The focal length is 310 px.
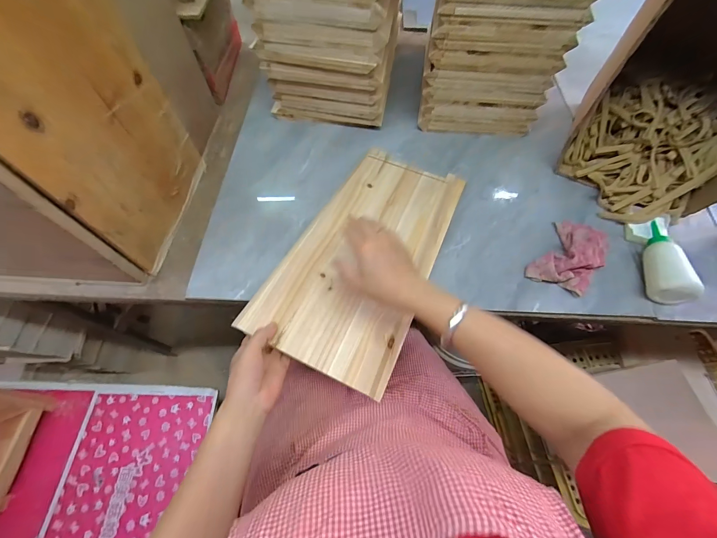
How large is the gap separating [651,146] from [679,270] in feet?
0.806

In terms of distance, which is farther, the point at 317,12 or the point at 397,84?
the point at 397,84

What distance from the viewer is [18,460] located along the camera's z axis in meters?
0.609

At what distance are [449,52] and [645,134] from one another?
1.303 feet

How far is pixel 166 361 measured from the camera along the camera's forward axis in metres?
1.120

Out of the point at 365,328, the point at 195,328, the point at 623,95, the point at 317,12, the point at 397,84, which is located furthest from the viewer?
the point at 195,328

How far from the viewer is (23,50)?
1.077 feet

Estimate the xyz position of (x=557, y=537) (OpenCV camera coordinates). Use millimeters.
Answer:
(119, 161, 183)

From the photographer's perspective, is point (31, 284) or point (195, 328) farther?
point (195, 328)

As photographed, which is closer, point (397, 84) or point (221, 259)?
point (221, 259)

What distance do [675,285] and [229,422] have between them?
687 millimetres

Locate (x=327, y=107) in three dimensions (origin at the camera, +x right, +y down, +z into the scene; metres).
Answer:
(-0.070, -0.365, 0.690)

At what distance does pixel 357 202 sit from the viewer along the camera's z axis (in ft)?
1.883

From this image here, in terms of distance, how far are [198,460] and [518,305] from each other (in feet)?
1.656

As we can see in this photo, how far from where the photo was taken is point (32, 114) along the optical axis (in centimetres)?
34.2

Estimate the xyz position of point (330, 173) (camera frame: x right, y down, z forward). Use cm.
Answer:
(-6.0, -20.6, 65.8)

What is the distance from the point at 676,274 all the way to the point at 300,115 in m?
0.779

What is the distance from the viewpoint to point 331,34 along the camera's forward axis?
54.2 centimetres

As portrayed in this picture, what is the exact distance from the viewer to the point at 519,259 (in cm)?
56.0

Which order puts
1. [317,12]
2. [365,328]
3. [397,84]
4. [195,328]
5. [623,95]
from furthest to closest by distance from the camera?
[195,328] > [397,84] > [623,95] > [317,12] > [365,328]

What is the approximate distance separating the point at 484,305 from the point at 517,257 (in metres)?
0.123

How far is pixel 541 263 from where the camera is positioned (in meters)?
0.536

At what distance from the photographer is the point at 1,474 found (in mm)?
583
